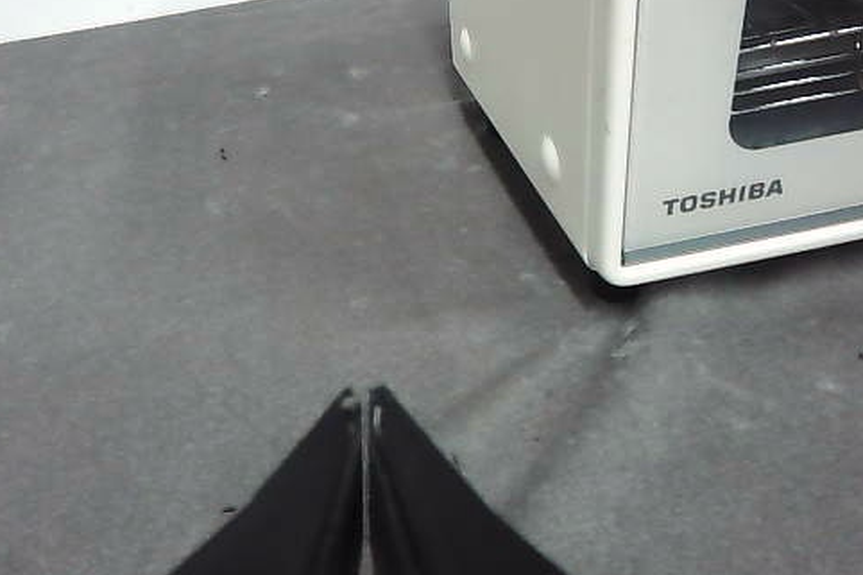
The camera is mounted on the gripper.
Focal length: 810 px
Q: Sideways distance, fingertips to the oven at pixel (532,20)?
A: It's 0.059m right.
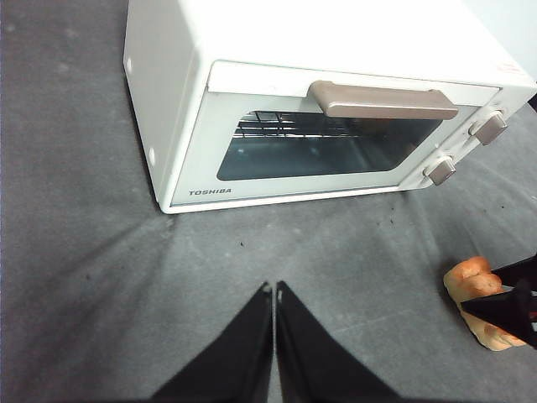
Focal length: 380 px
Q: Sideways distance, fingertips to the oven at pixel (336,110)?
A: It's 0.041m right.
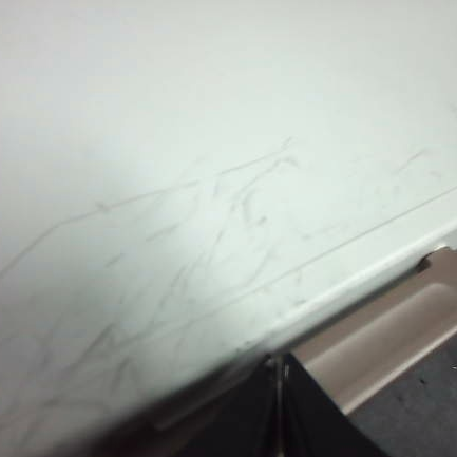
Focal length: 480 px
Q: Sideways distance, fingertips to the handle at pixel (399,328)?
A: It's 0.036m right.
